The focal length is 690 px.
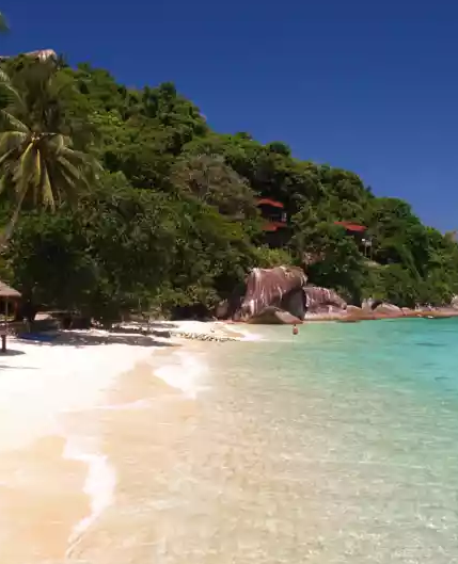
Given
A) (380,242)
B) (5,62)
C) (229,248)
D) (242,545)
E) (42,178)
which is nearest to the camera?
(242,545)

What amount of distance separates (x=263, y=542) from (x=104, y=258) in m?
16.8

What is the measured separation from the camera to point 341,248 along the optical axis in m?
46.7

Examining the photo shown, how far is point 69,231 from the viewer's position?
20.8 m

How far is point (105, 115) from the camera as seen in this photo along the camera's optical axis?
4641 centimetres

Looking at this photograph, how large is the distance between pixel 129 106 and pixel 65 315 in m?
32.6

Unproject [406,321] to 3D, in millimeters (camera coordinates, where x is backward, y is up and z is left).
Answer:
(-46892, -2684, -12027)

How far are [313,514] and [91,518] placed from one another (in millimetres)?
1828

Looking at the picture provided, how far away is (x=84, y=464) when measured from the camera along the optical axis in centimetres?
673

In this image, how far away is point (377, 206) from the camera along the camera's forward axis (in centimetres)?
6281

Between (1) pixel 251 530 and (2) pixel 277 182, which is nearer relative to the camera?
(1) pixel 251 530

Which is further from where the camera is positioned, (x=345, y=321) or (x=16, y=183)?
(x=345, y=321)

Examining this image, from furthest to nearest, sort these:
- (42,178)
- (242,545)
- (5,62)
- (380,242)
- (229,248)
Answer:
(380,242), (5,62), (229,248), (42,178), (242,545)

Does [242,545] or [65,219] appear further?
[65,219]

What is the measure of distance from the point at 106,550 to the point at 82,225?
17088 millimetres

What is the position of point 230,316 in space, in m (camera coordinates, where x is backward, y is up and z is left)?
(-38.73, -1.92, -0.06)

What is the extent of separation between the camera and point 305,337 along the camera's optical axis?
28620 mm

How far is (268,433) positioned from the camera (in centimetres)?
885

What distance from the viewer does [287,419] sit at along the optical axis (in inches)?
386

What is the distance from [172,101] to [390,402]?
48.9 metres

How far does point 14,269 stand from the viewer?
69.4 ft

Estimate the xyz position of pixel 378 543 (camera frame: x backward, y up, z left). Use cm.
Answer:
(-510, -196, -112)

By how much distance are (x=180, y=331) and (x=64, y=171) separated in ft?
33.9
